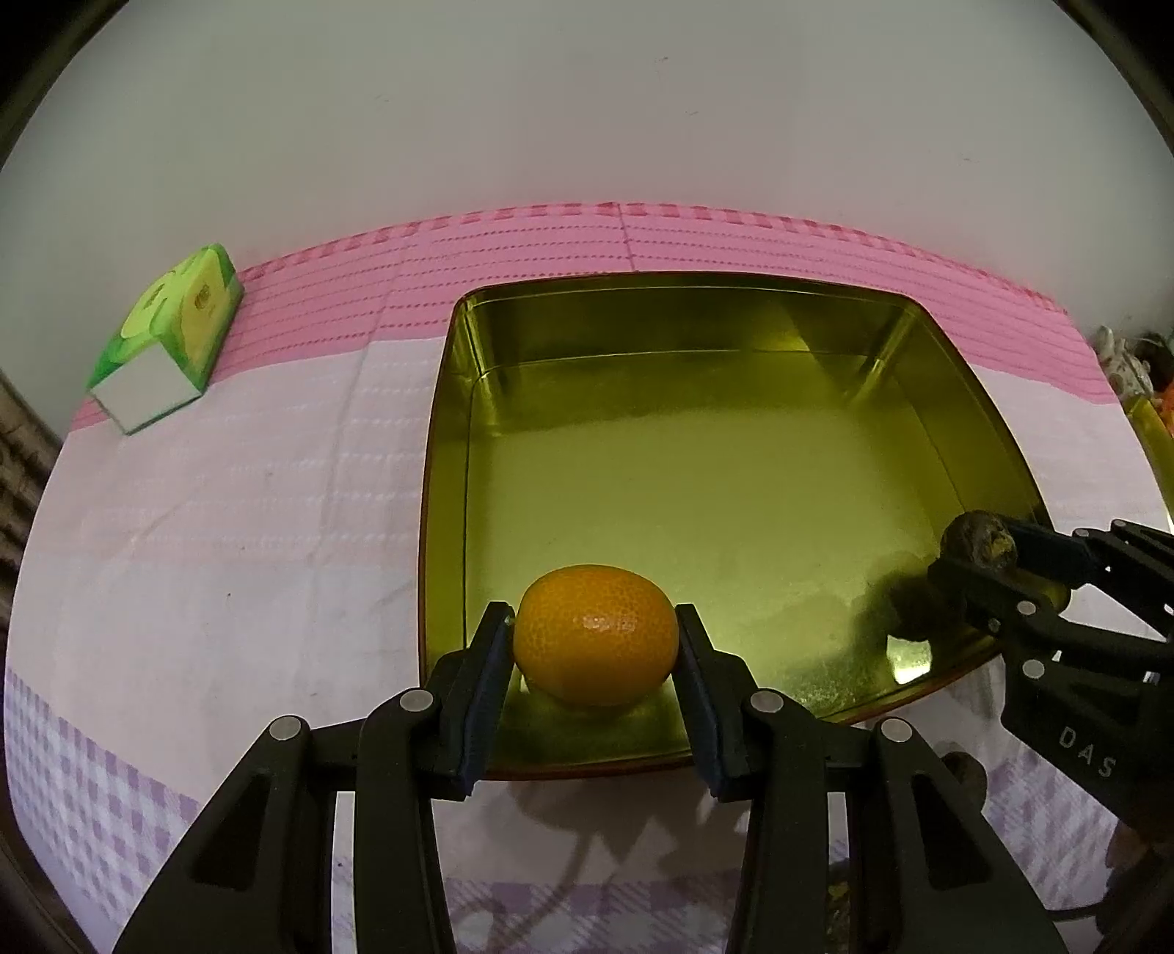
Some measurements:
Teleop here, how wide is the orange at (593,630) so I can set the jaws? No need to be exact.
roughly 39 mm

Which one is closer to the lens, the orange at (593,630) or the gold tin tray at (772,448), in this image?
The orange, I think.

